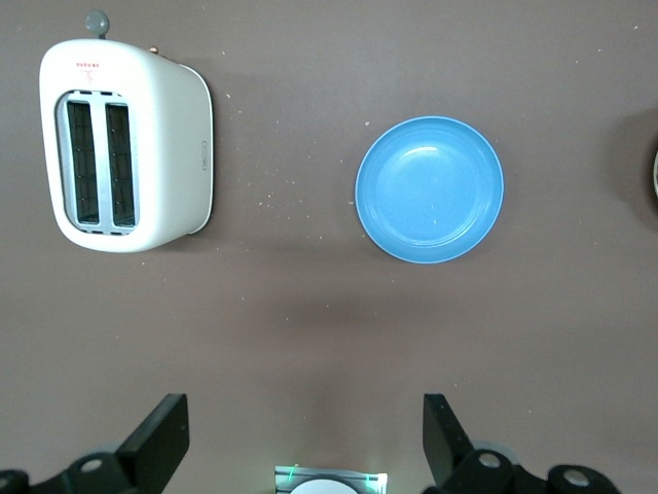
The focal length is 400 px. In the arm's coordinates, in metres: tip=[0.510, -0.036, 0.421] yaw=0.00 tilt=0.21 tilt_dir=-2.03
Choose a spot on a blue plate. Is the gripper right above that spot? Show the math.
Blue plate: at (430, 175)
Going straight down, the gripper lands at: (352, 213)
Gap right in the image ~ 0.108 m
Gap up in the image ~ 0.053 m
Image right, in the arm's axes = (cos(yaw), sin(yaw)) = (cos(0.00), sin(0.00)) = (1.000, 0.000)
Image up, in the arm's axes = (-sin(yaw), cos(yaw)) = (0.000, 1.000)
Move = gap right * image right + gap up * image up = 0.108 * (1.000, 0.000) + 0.053 * (0.000, 1.000) = (0.108, 0.053) m
Goal = tip + move = (0.510, -0.036) + (0.108, 0.053) = (0.618, 0.017) m
Length of the move = sqrt(0.108**2 + 0.053**2) = 0.120 m
Lined up (within 0.02 m)? 0.120 >= 0.02, so no
